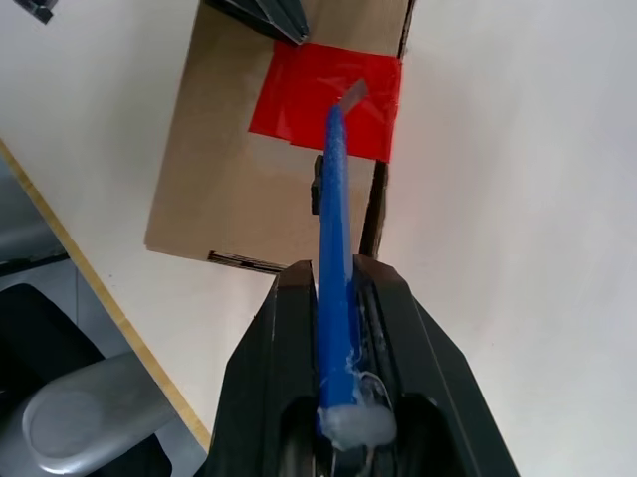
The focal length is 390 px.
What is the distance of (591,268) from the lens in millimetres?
204

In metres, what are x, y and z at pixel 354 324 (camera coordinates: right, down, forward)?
(0.008, 0.015, 0.069)

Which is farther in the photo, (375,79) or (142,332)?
(142,332)

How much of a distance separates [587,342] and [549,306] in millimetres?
26

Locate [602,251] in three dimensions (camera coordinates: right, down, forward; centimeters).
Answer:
(15.4, 0.7, 20.4)

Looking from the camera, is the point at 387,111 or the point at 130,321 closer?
the point at 387,111

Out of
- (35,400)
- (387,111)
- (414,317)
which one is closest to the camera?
(414,317)

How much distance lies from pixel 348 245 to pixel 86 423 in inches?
13.89

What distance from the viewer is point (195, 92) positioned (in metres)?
0.164

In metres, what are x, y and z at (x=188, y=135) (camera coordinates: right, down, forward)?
(-0.052, -0.043, 0.164)

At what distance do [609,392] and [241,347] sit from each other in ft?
0.725

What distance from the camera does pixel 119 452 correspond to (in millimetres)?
342

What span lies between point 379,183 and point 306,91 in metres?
0.049

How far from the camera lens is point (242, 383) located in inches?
2.41

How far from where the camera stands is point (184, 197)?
0.532 ft

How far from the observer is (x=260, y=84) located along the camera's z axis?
0.162m

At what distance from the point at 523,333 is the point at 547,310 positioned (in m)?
0.018

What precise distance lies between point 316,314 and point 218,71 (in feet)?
0.432

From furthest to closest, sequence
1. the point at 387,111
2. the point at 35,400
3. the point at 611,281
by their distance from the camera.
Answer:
the point at 35,400
the point at 611,281
the point at 387,111

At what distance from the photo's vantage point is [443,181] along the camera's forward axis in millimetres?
212

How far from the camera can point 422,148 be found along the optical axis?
8.45 inches

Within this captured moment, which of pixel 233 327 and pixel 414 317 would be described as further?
pixel 233 327

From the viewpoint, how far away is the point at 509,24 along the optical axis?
0.705 feet
